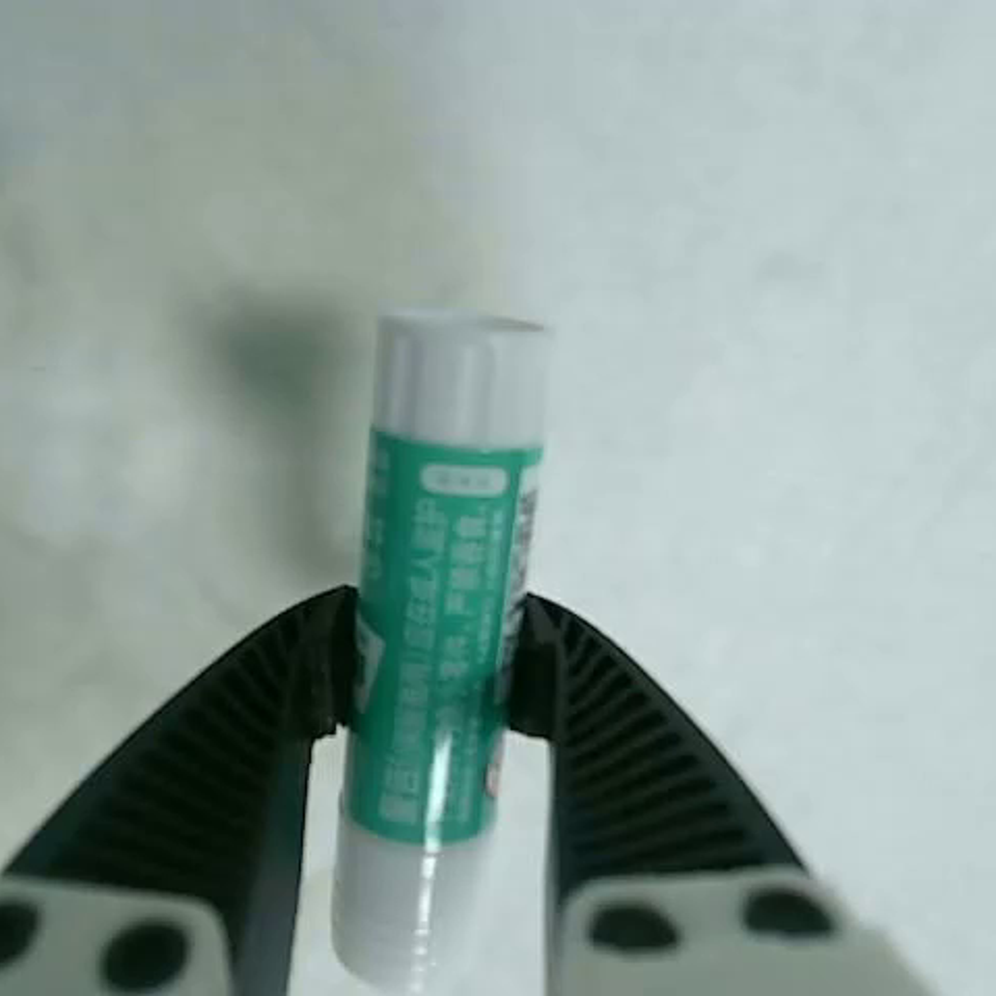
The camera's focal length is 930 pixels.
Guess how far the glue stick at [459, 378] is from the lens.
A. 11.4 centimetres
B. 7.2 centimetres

A.

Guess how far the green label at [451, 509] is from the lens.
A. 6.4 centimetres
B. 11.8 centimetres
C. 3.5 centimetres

B.

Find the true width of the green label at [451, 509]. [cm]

2.1 centimetres

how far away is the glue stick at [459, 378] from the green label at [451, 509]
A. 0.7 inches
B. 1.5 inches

A.

